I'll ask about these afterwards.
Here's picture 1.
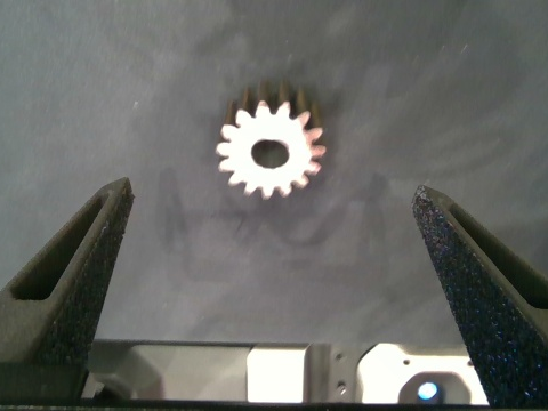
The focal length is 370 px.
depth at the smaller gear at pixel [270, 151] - 5.9 inches.
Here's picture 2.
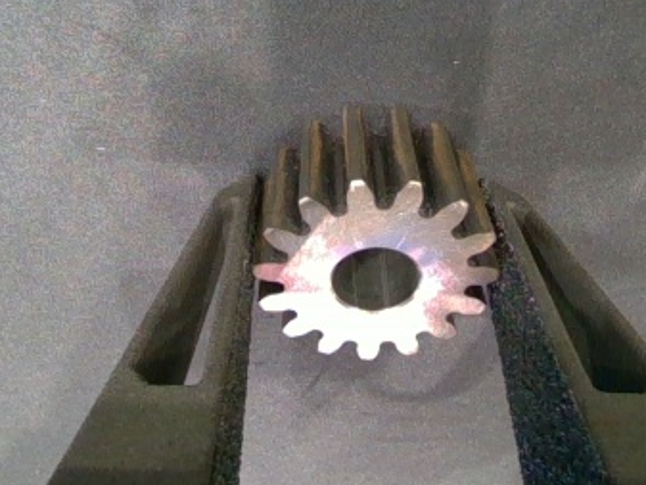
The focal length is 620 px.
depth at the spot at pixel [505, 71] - 4.2 inches.
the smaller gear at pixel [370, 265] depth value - 4.6 inches.
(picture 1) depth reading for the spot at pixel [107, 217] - 3.9 inches.
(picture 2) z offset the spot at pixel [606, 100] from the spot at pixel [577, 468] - 1.4 inches.
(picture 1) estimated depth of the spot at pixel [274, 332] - 10.2 inches.
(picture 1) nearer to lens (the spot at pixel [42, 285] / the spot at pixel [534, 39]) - The spot at pixel [42, 285].
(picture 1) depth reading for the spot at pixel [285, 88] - 5.8 inches.
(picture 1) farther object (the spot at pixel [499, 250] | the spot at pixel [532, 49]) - The spot at pixel [532, 49].
